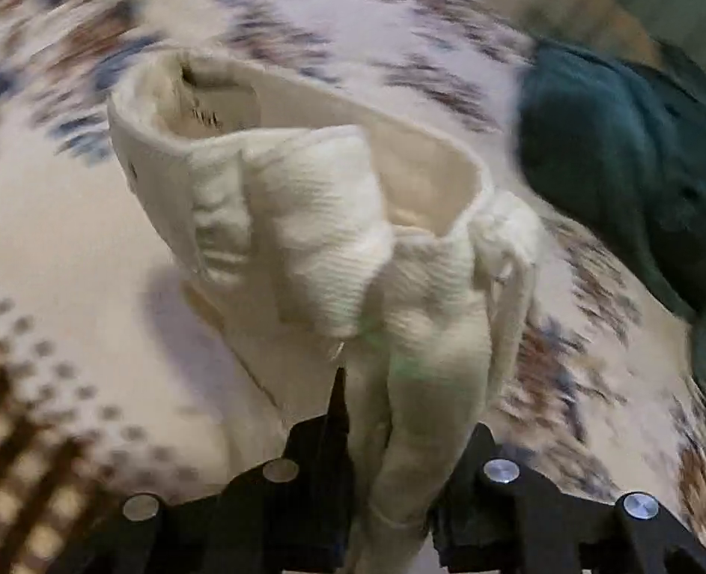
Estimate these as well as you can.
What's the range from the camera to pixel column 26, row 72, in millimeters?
331 millimeters

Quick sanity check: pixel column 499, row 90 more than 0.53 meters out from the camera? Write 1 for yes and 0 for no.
1

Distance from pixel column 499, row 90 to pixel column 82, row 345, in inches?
36.6 inches

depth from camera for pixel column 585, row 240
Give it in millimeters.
700 millimeters

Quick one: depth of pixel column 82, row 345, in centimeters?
25.4 centimeters

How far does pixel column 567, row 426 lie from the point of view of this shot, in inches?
17.4 inches

